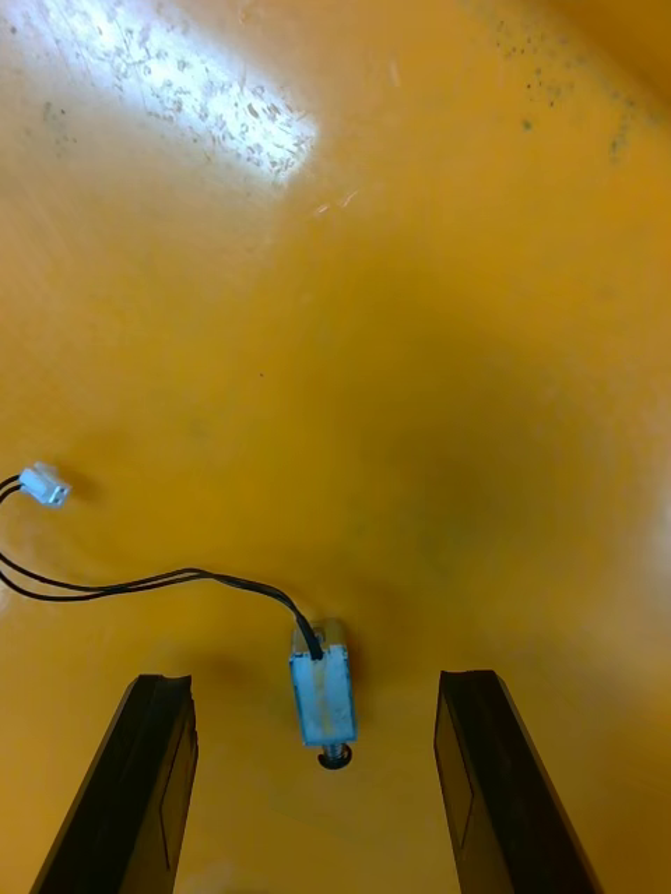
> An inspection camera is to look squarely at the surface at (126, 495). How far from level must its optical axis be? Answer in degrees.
90
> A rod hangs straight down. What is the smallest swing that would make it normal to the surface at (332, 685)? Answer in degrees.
5
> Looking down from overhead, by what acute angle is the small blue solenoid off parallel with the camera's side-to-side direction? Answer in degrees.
83
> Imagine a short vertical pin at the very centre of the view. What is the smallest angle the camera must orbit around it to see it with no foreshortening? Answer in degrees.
74
